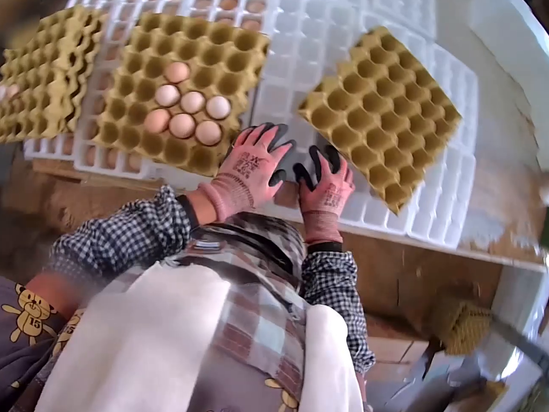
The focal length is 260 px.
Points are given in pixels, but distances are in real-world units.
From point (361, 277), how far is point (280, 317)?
1.36 m

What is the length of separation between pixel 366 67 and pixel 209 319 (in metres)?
0.49

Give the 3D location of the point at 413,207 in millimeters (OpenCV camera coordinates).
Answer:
(307, 1, 516)

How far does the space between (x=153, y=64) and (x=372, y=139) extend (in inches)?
17.07

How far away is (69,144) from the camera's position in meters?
0.43

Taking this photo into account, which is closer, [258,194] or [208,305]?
[208,305]

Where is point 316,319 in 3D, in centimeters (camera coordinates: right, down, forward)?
(4.6, 11.6, 25.0)

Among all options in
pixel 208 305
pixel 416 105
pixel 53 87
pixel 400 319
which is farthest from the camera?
pixel 400 319

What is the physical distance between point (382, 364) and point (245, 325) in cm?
132.1

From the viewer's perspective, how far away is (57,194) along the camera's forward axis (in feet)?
3.56

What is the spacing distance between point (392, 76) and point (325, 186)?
275 mm

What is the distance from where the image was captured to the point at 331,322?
0.25 metres

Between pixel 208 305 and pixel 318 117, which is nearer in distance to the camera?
pixel 208 305

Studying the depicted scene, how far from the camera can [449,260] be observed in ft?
4.48

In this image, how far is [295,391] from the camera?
0.17 m

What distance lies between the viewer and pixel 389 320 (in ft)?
4.43

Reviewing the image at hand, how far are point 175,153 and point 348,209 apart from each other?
0.35 metres

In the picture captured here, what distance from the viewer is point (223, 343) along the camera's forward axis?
0.559 feet

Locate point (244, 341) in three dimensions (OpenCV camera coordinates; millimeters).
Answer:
(-21, 104, 182)

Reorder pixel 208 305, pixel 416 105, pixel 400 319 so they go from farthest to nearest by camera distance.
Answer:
pixel 400 319 → pixel 416 105 → pixel 208 305

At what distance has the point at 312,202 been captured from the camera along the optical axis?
42.7 centimetres

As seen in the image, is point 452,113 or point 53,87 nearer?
point 53,87

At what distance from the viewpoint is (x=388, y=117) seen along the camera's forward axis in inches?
17.78
